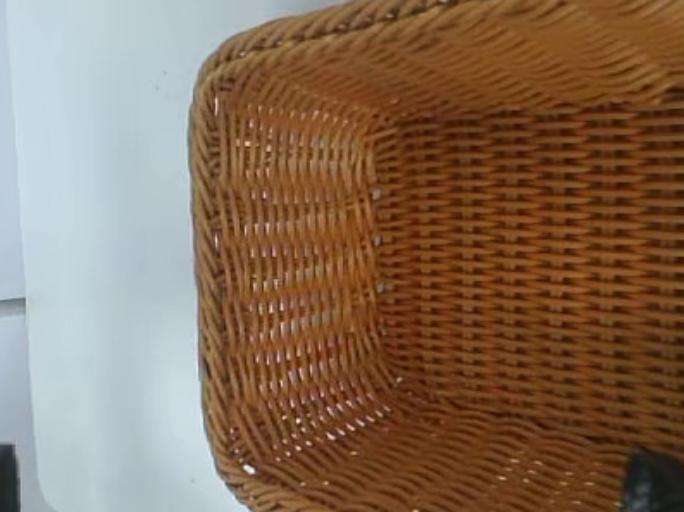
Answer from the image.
Question: Check if pixel (50, 473) is closer to camera than pixel (271, 223).
Answer: no

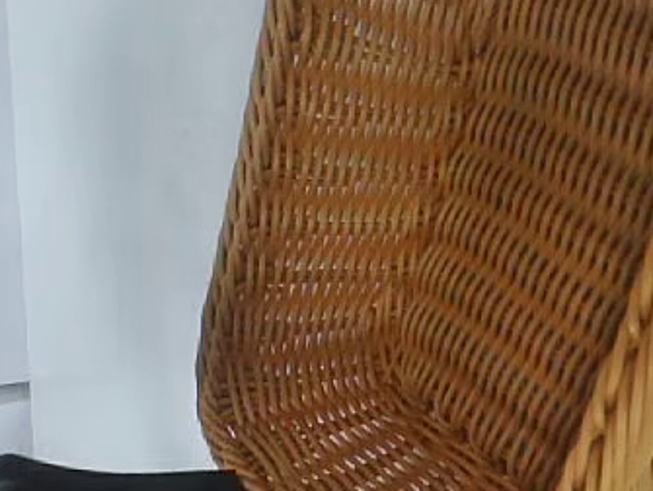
Question: Check if pixel (4, 347) is closer to camera than pixel (587, 221).
Answer: no

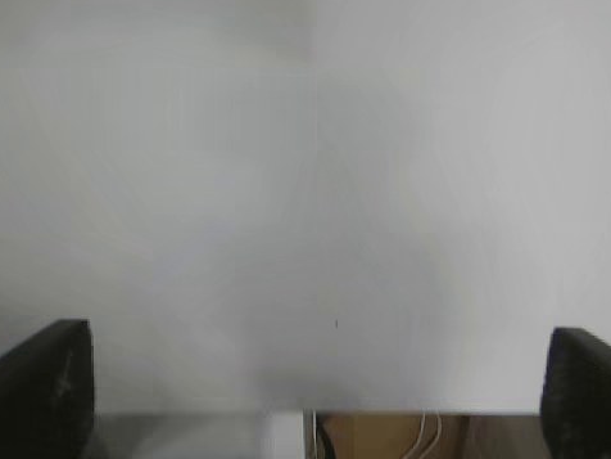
Question: Check if pixel (379, 100) is closer to camera than pixel (86, 424).
Answer: no

